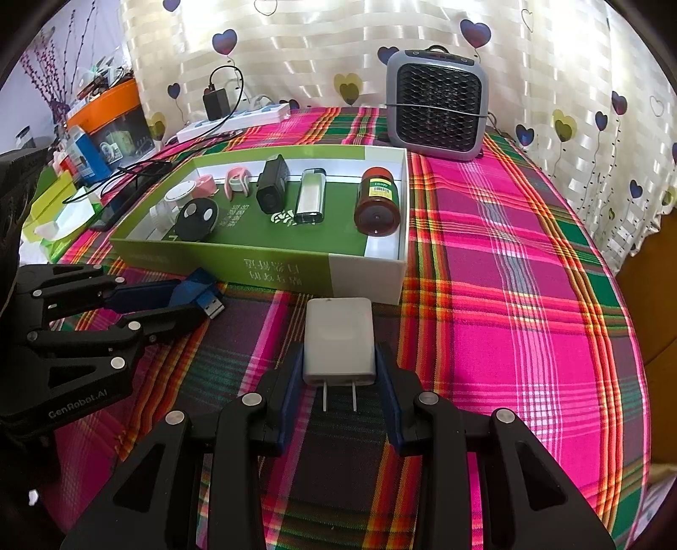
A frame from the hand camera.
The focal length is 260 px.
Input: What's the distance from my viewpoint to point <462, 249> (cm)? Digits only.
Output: 16.9
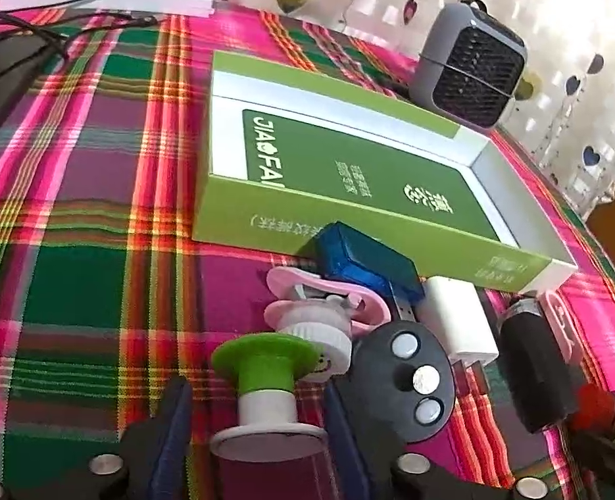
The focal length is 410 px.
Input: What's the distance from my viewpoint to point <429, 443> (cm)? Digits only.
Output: 14.2
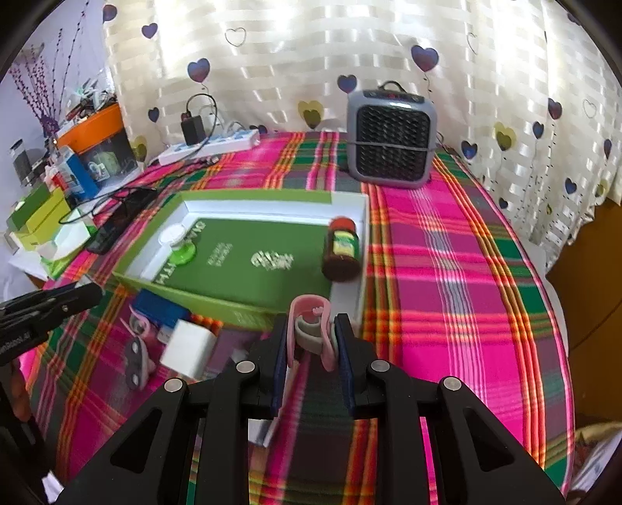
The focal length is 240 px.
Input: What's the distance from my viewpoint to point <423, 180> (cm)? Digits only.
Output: 28.0
